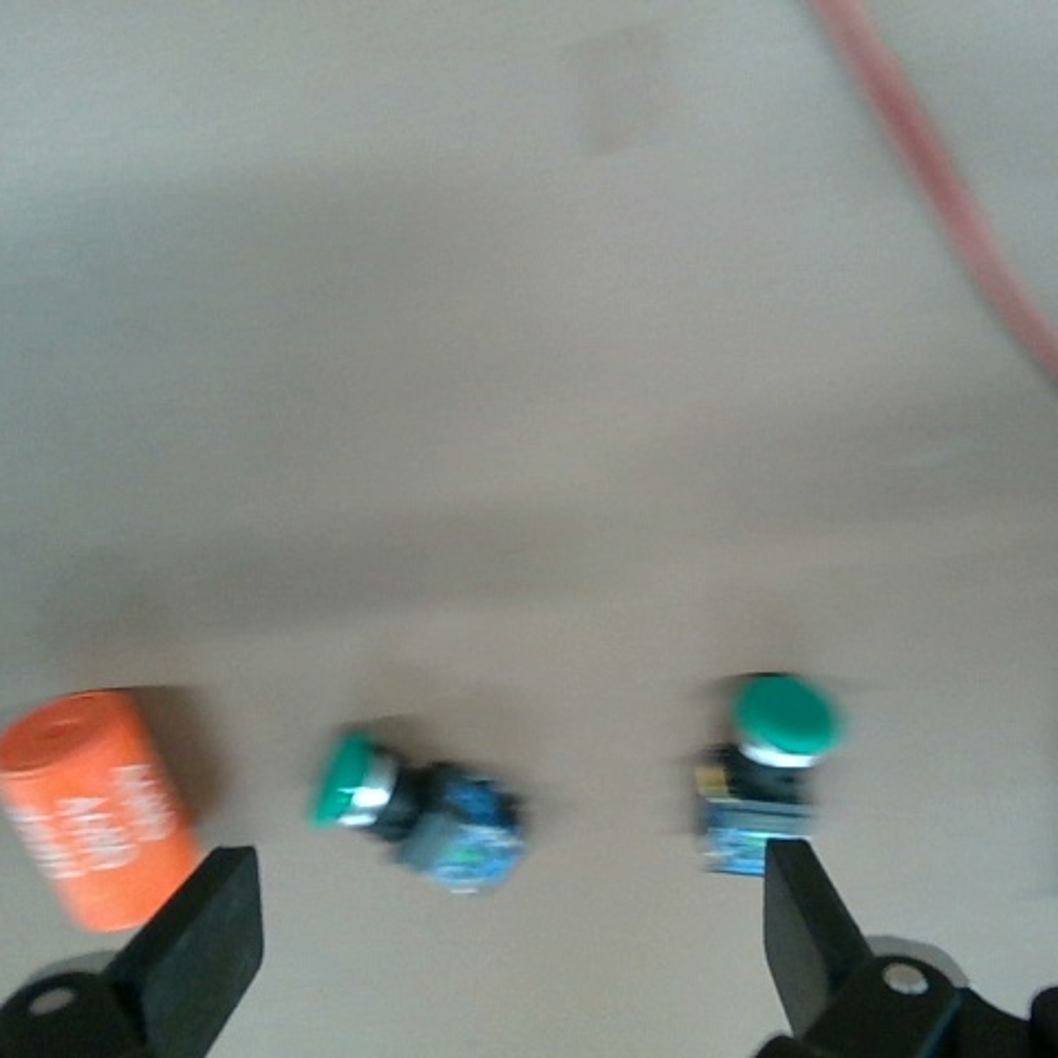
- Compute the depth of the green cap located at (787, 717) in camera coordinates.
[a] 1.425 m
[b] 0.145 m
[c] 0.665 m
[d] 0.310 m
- [d] 0.310 m
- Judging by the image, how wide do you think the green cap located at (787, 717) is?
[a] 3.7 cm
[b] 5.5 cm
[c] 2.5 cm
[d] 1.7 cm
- [a] 3.7 cm
